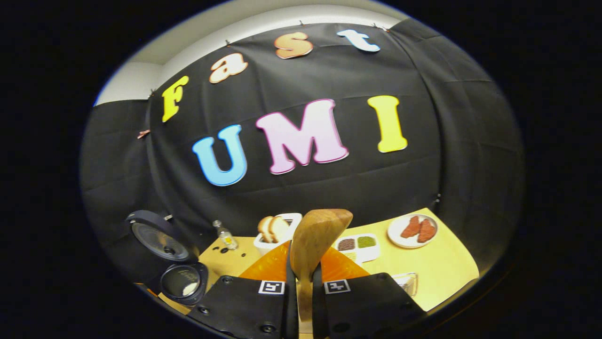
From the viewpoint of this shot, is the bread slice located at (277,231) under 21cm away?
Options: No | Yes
No
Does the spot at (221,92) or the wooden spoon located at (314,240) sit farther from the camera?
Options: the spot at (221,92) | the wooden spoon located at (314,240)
the spot at (221,92)
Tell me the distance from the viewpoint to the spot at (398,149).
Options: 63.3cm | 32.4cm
63.3cm
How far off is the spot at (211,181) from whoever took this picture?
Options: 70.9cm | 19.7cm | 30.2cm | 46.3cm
70.9cm
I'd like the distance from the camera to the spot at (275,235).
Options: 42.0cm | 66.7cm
42.0cm
